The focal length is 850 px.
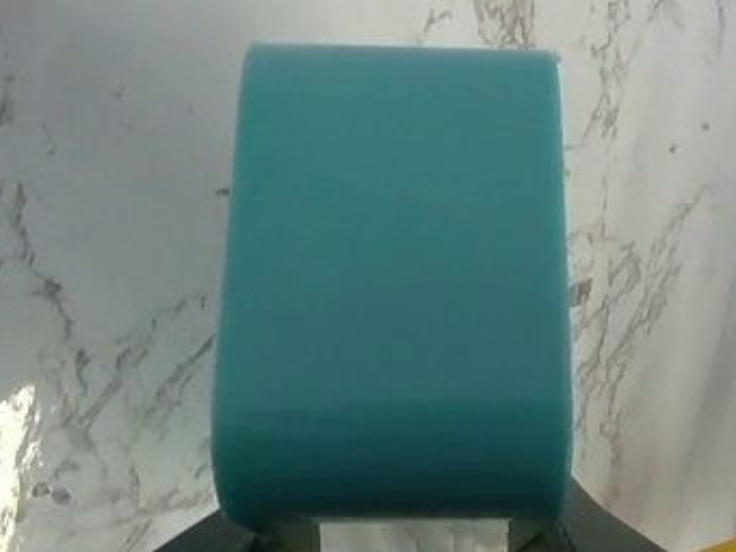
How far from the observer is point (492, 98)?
97mm

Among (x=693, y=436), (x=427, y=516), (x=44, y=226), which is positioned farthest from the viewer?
(x=693, y=436)

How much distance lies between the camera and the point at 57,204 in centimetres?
17.0

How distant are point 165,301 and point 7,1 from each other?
0.065 m

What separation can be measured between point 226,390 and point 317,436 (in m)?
0.010

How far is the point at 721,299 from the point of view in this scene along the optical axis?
345 mm

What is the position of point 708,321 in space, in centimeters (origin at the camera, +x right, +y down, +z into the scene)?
(14.1, 1.9, 34.1)

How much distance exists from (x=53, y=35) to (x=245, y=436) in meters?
0.110

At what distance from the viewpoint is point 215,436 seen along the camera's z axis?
0.086 meters

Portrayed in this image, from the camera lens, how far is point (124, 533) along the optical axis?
18.9 centimetres

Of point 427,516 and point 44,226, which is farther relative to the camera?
point 44,226

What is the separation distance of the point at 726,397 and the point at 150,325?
0.275m

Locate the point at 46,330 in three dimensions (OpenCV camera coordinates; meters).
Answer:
(-0.064, 0.011, 0.172)

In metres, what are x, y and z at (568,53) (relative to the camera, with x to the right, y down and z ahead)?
(0.060, -0.066, 0.257)

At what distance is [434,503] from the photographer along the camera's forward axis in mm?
87

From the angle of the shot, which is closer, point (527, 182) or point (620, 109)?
point (527, 182)

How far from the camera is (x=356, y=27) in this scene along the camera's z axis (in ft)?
0.680

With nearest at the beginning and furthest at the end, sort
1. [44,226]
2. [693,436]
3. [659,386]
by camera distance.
1. [44,226]
2. [659,386]
3. [693,436]

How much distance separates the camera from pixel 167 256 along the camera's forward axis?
7.33 inches

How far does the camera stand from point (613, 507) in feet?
1.048

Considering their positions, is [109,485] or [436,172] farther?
[109,485]

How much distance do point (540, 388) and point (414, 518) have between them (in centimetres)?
2.0
